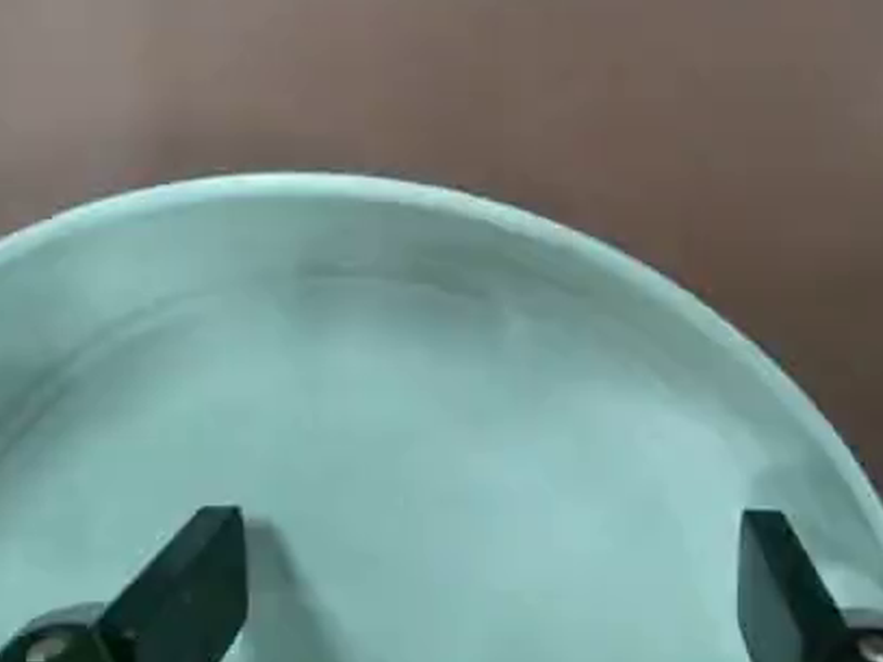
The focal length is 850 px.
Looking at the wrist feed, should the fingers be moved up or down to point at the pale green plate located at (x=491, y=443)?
up
